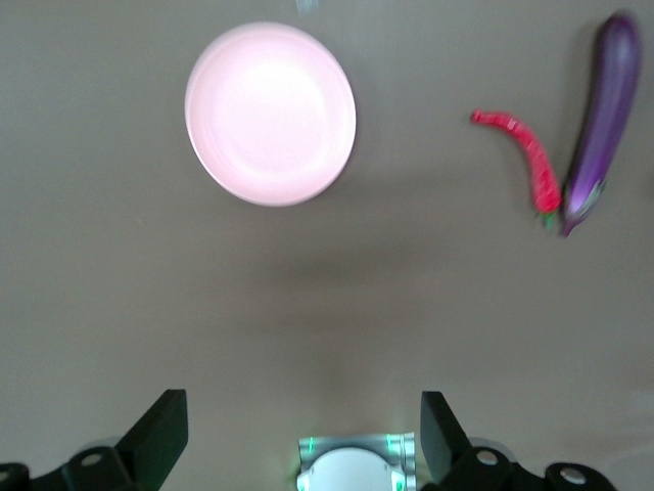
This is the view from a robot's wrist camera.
<question>Rotate the picture 90 degrees clockwise: which edge, top or bottom, is the purple eggplant now closer to?
Options: top | bottom</question>
<answer>bottom</answer>
<question>If y increases upward from the bottom of the image, is the y of the purple eggplant minus the y of the red chili pepper located at 546,188 negative or positive?
Options: positive | negative</question>
<answer>positive</answer>
<question>Ranking the objects by how close they appear to the image's bottom edge, closest first, does the red chili pepper located at 546,188 rank above the purple eggplant?
Options: yes | no</question>
<answer>yes</answer>
